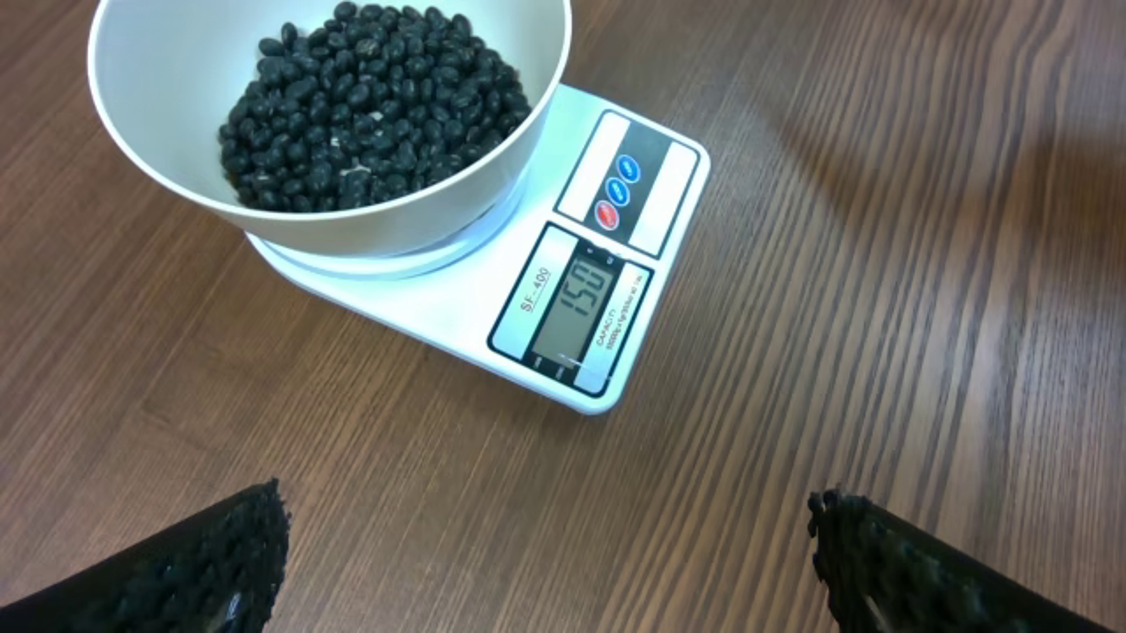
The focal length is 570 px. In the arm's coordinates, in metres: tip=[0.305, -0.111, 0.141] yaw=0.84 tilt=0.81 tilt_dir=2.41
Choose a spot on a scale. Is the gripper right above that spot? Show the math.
Scale: at (530, 296)
Where the gripper would land: (562, 524)
Gap right in the picture ≈ -0.015 m
Gap up in the picture ≈ 0.096 m
Picture right, in the arm's axes = (cos(yaw), sin(yaw)) = (cos(0.84), sin(0.84)) = (0.667, 0.745)
Picture up, in the arm's axes = (-sin(yaw), cos(yaw)) = (-0.745, 0.667)
Move = gap right × picture right + gap up × picture up = -0.015 × (0.667, 0.745) + 0.096 × (-0.745, 0.667) = (-0.082, 0.053) m
Target = tip + move = (0.305, -0.111) + (-0.082, 0.053) = (0.223, -0.058) m
Length of the move = √((-0.082)² + 0.053²) = 0.098 m
Lined up (within 0.02 m)? 0.098 ≥ 0.02, so no
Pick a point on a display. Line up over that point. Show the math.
Display: at (576, 308)
Where the gripper would land: (562, 524)
Gap right in the picture ≈ 0.006 m
Gap up in the picture ≈ 0.092 m
Picture right, in the arm's axes = (cos(yaw), sin(yaw)) = (cos(0.84), sin(0.84)) = (0.667, 0.745)
Picture up, in the arm's axes = (-sin(yaw), cos(yaw)) = (-0.745, 0.667)
Move = gap right × picture right + gap up × picture up = 0.006 × (0.667, 0.745) + 0.092 × (-0.745, 0.667) = (-0.065, 0.066) m
Target = tip + move = (0.305, -0.111) + (-0.065, 0.066) = (0.240, -0.045) m
Length of the move = √((-0.065)² + 0.066²) = 0.093 m
Lined up already (within 0.02 m)? 0.093 ≥ 0.02, so no
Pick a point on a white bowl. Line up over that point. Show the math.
White bowl: at (173, 46)
Where the gripper would land: (562, 524)
Gap right in the picture ≈ -0.157 m
Gap up in the picture ≈ 0.179 m
Picture right, in the arm's axes = (cos(yaw), sin(yaw)) = (cos(0.84), sin(0.84)) = (0.667, 0.745)
Picture up, in the arm's axes = (-sin(yaw), cos(yaw)) = (-0.745, 0.667)
Move = gap right × picture right + gap up × picture up = -0.157 × (0.667, 0.745) + 0.179 × (-0.745, 0.667) = (-0.238, 0.002) m
Target = tip + move = (0.305, -0.111) + (-0.238, 0.002) = (0.067, -0.109) m
Length of the move = √((-0.238)² + 0.002²) = 0.238 m
Lined up already (within 0.02 m)? 0.238 ≥ 0.02, so no
